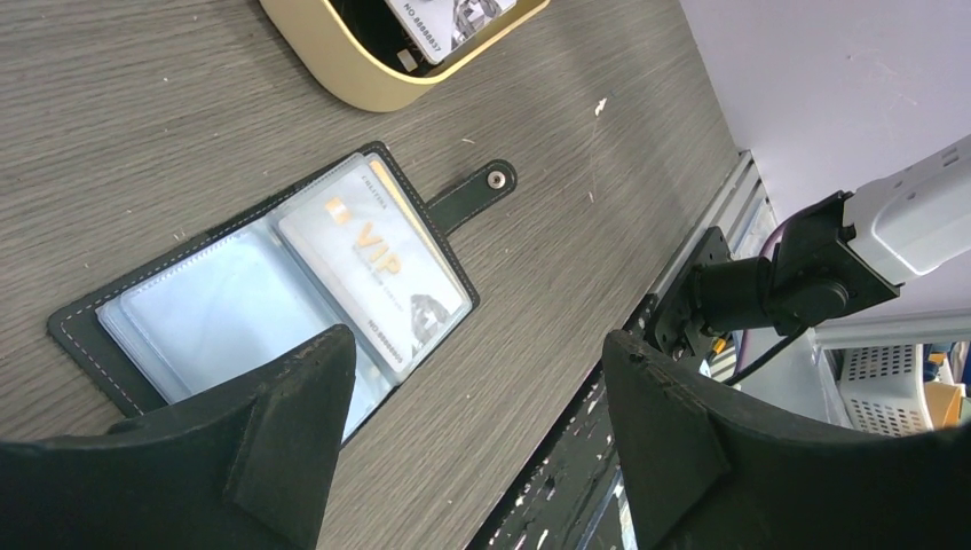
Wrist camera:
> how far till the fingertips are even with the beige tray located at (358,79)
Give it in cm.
Roughly 13 cm
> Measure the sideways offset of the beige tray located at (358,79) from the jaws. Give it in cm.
5 cm left
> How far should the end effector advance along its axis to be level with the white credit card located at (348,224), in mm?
Roughly 79 mm
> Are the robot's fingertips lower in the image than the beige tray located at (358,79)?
Yes
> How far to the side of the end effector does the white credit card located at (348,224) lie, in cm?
6 cm left
